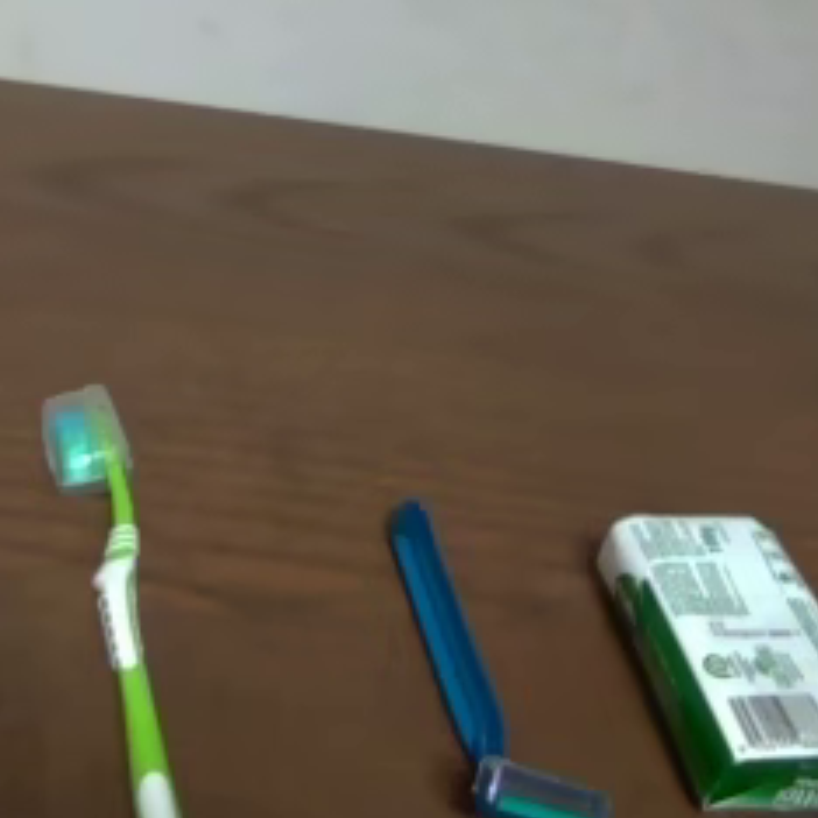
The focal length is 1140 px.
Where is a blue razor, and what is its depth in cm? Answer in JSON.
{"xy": [449, 669], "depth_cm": 30.8}
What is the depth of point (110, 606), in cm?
30.0
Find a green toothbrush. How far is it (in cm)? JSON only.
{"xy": [131, 669], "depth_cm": 28.5}
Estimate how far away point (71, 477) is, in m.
0.34
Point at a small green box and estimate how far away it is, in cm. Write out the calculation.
Pixel: (749, 669)
Edge pixels: (693, 514), (816, 807)
Size in pixels = √((816 - 693)² + (807 - 514)²) = 318 px
Real size ≈ 8.7 cm
Depth = focal length · real size / size in pixels = 1140 · 8.7 / 318 = 31.2 cm
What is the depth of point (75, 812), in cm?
25.9
